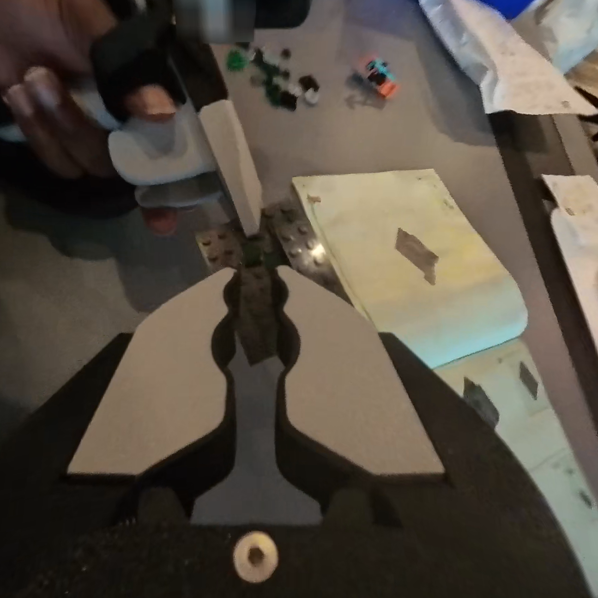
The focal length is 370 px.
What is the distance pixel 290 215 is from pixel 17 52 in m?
0.151

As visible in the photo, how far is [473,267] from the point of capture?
0.358m

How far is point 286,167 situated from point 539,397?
0.304 m

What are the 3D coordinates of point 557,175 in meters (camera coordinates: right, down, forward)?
(0.328, -0.161, 0.521)

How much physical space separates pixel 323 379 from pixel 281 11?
230 mm

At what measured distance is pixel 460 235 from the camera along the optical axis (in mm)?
377

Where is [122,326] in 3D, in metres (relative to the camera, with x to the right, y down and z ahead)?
(-0.113, 0.017, 0.224)

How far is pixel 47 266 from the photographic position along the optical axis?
0.706ft

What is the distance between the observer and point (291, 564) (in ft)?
0.162

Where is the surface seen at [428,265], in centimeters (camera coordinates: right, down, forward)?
(11.0, -3.0, 34.0)

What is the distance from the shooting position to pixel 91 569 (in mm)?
46

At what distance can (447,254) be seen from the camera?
14.00 inches

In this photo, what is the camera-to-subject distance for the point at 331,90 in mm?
386

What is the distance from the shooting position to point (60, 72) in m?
0.167

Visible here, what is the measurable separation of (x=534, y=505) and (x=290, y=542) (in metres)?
0.040

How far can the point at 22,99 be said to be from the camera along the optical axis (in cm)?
15.2

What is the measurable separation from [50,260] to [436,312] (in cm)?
28.6

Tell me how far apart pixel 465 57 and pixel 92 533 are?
0.582 metres
